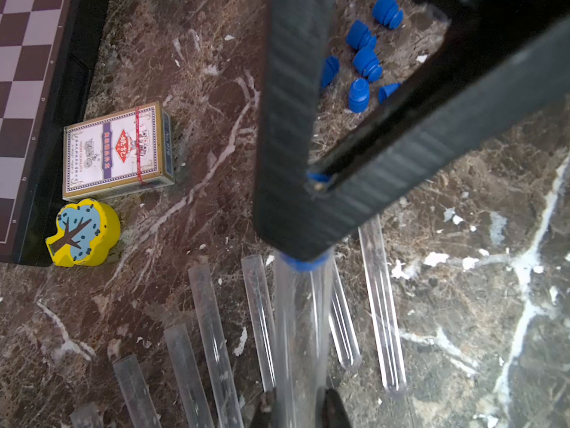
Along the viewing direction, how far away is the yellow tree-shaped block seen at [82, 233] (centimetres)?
About 22.6 centimetres.
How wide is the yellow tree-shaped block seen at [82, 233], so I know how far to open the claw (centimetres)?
About 5.0 centimetres.
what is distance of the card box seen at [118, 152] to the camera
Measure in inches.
About 9.0 inches.
